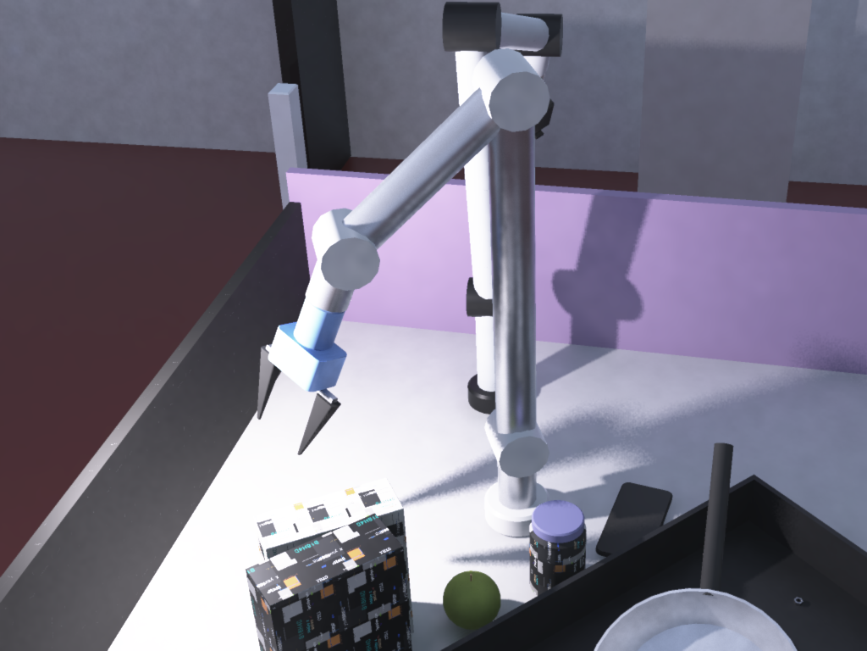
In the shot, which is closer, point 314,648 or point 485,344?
point 314,648

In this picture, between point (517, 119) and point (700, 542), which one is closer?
point (517, 119)

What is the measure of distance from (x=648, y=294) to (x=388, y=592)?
0.779 m

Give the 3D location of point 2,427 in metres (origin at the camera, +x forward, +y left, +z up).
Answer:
(2.996, 1.100, -0.260)

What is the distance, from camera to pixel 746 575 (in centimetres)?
150.3

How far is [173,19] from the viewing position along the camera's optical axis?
13.540ft

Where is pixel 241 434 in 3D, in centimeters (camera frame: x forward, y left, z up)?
(179.9, 29.4, -16.7)

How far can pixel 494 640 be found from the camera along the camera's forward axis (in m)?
1.369

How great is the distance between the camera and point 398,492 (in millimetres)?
1674

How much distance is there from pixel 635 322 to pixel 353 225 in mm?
734

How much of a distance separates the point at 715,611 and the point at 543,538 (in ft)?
0.743

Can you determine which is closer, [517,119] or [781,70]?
[517,119]

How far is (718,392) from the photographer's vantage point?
6.014ft

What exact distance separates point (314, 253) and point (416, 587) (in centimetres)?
69.0

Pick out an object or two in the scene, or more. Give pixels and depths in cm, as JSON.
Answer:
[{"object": "jar", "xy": [555, 544], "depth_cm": 142.6}]

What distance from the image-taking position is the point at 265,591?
1231mm

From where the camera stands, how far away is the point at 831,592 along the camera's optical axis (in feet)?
4.826

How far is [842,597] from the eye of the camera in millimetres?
1464
